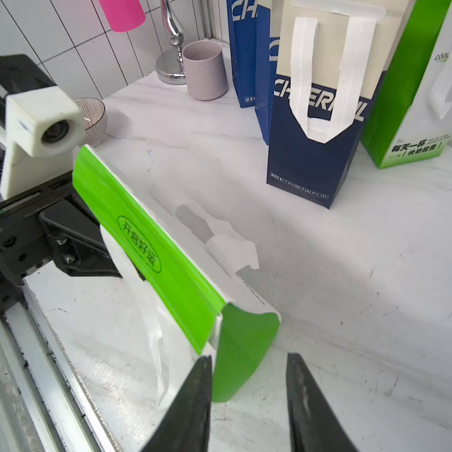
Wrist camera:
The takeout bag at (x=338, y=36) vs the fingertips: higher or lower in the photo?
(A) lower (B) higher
B
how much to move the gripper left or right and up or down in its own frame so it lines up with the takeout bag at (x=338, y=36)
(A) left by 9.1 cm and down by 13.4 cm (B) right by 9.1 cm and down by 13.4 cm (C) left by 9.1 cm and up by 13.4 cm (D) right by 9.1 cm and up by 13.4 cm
D
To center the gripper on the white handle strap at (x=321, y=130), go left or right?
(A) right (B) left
A
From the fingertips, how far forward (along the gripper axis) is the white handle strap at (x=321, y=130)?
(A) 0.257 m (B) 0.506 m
A
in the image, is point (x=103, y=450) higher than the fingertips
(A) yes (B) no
B
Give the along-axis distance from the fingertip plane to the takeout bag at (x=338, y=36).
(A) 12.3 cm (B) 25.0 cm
B
